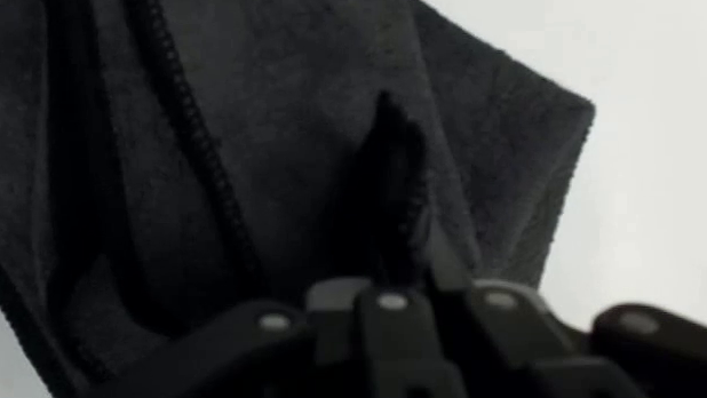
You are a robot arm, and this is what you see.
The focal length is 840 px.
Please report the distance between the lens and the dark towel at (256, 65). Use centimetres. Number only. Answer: 19.8
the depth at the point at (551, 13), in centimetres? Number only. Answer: 25.5
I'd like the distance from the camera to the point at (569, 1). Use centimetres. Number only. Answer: 25.6
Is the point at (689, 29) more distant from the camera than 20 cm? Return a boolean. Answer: True
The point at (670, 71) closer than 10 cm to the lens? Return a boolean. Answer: False
